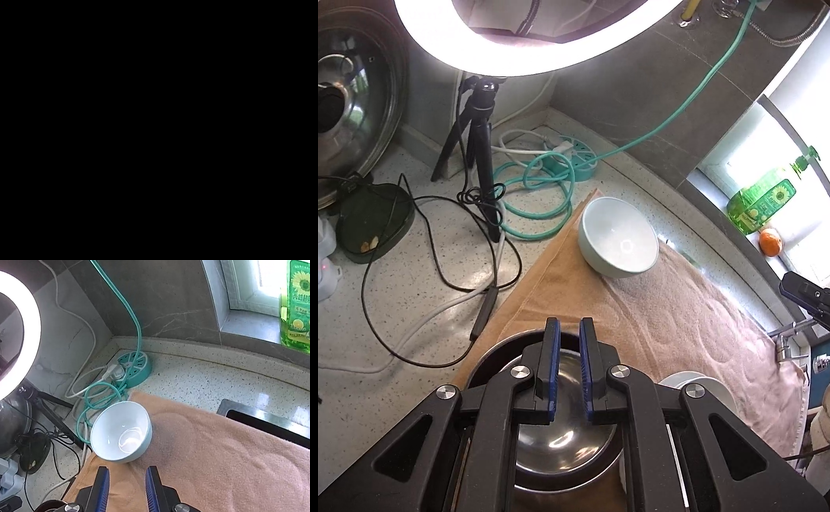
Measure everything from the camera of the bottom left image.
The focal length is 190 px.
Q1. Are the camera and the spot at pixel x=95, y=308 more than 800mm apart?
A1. no

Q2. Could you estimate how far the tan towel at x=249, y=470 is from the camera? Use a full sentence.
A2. The tan towel at x=249, y=470 is at a depth of 247mm.

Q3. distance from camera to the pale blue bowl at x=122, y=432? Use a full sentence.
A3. The depth at the pale blue bowl at x=122, y=432 is 331mm.

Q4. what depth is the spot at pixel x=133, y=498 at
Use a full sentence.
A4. From where the picture was taken, the spot at pixel x=133, y=498 is about 272mm away.

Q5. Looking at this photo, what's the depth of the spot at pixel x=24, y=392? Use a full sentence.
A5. The camera's distance to the spot at pixel x=24, y=392 comes out to 333mm.

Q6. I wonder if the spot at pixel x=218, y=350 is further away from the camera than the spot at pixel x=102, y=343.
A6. no

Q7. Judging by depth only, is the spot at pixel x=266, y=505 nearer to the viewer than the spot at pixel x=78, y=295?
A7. yes

